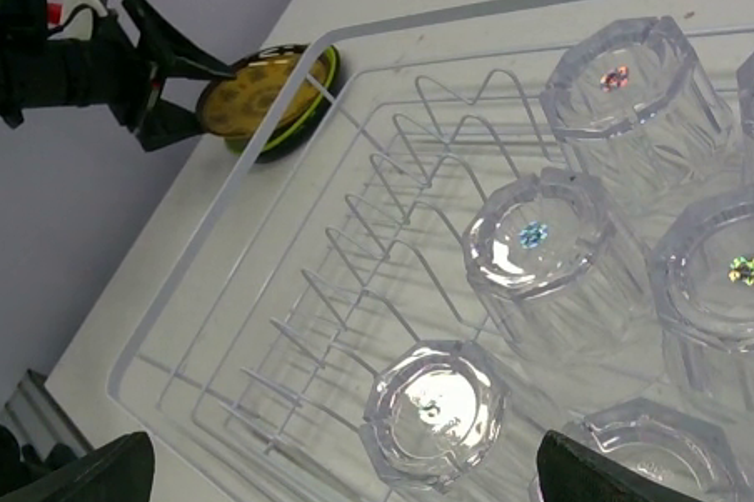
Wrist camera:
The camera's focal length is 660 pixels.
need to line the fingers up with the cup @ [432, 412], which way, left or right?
Right.

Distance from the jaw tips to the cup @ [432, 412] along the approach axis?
66 mm.

